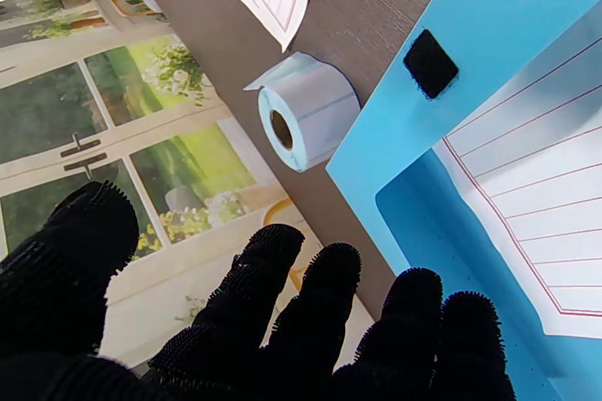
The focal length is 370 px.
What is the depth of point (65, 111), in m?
0.69
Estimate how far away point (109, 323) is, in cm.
48.0
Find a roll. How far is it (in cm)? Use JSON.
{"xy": [303, 115], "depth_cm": 31.1}
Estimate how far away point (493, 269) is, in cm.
25.7
